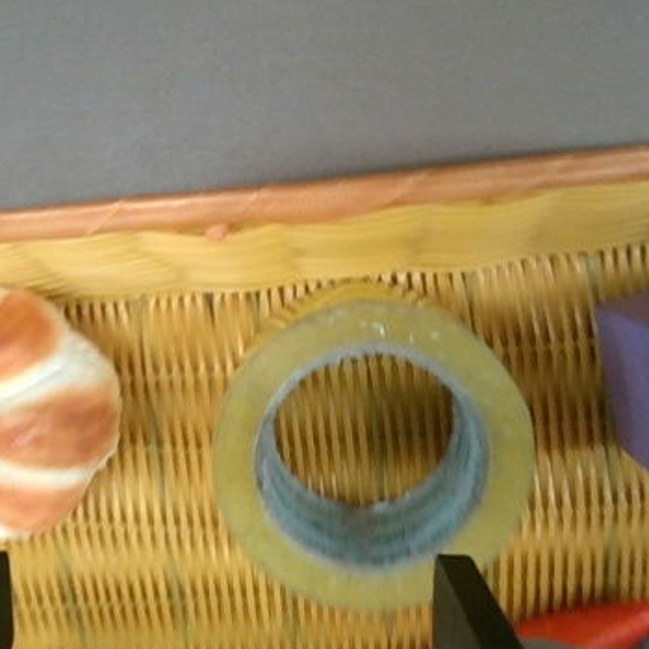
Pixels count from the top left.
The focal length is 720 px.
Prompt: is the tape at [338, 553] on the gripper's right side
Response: Yep.

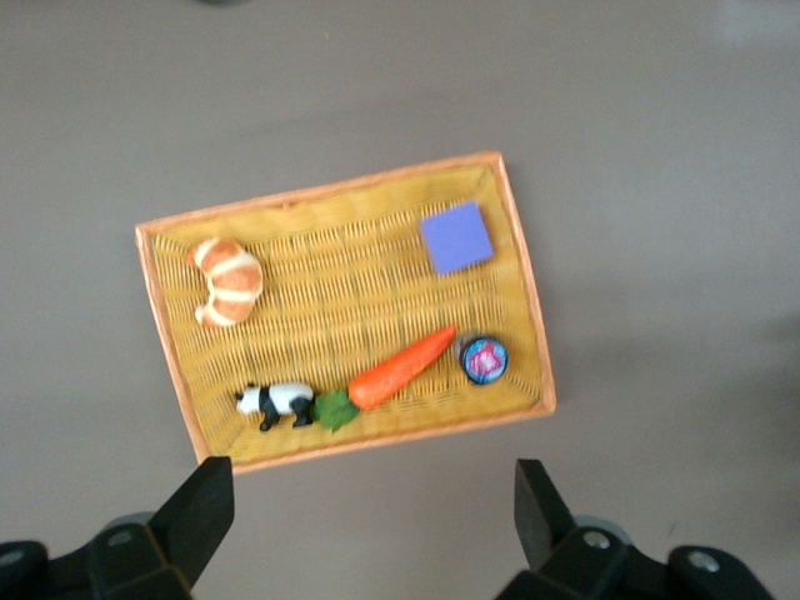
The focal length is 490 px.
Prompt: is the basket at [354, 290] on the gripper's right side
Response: Nope.

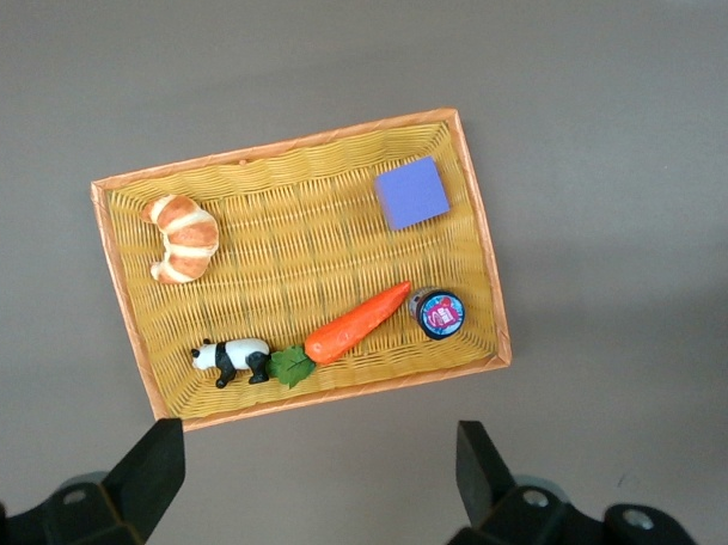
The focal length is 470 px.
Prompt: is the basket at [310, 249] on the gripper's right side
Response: Nope.

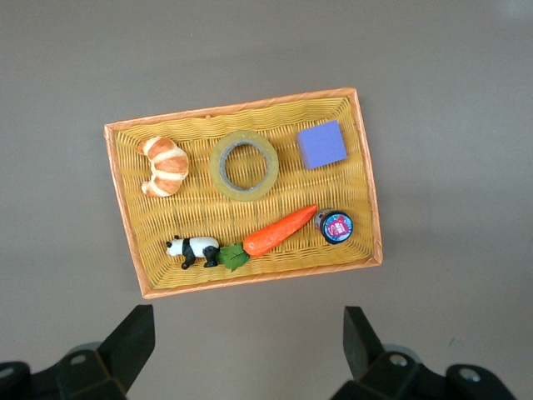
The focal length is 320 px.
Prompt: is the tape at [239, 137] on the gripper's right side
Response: Nope.

